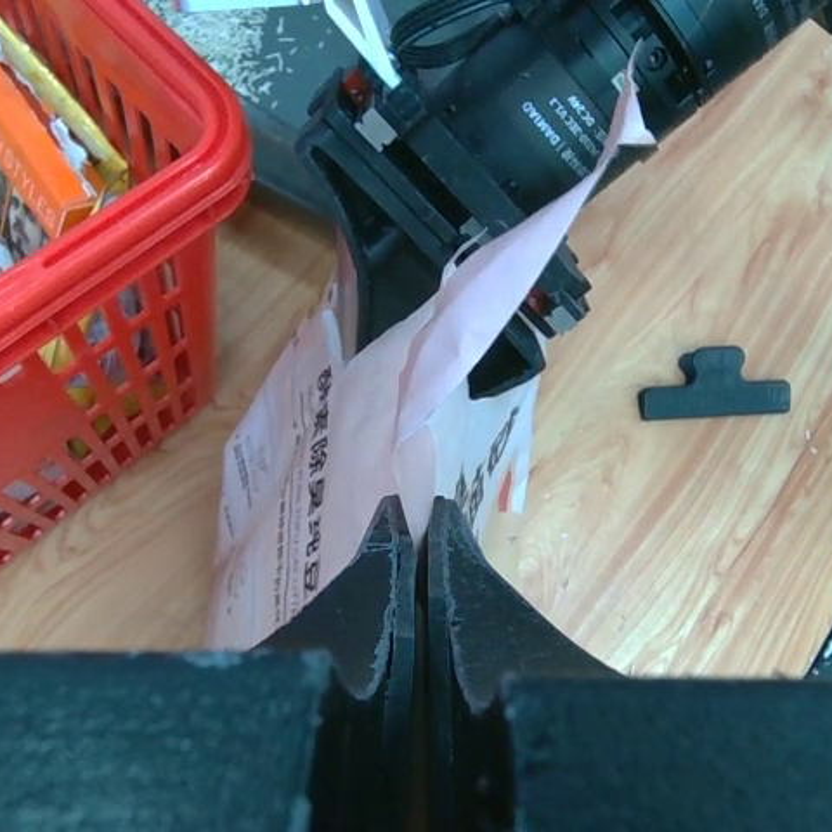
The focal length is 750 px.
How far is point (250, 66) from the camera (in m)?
0.509
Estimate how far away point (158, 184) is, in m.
0.208
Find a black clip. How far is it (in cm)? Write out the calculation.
Location: (720, 394)
Opposite edges: (711, 346), (715, 414)
Span in pixels = sqrt((715 - 711)^2 + (414 - 346)^2) = 68 px
True span: about 4.3 cm
Distance from the camera = focal length * true span / span in pixels = 750 * 4.3 / 68 = 47.4 cm
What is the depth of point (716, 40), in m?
0.190
